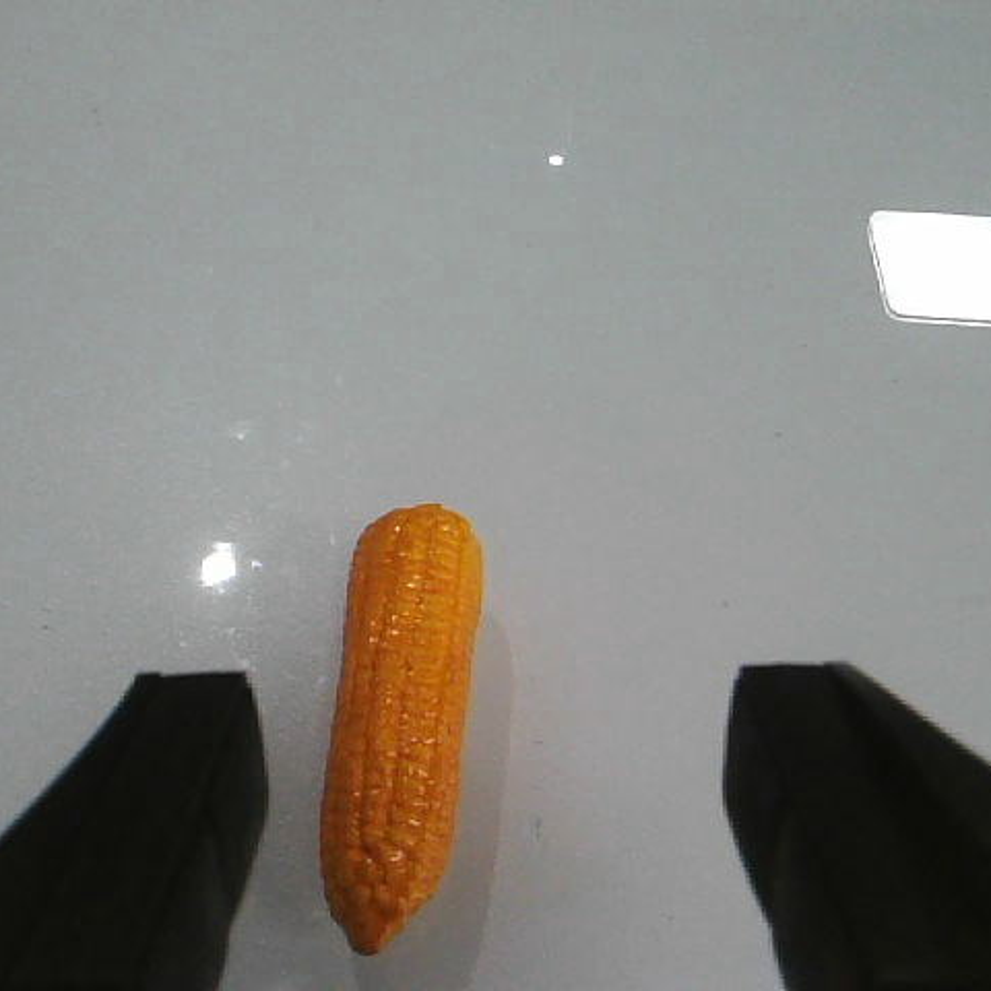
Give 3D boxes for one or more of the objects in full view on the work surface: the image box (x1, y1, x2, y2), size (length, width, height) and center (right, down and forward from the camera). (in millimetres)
1. orange corn cob: [320, 504, 483, 954], [128, 41, 44], [-28, 70, 317] mm

